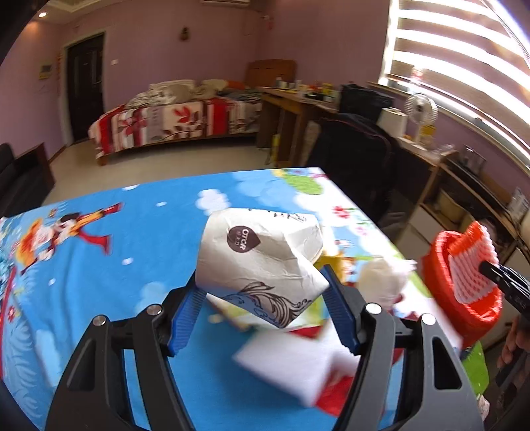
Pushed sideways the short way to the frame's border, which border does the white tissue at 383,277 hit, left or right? right
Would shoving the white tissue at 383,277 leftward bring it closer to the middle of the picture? yes
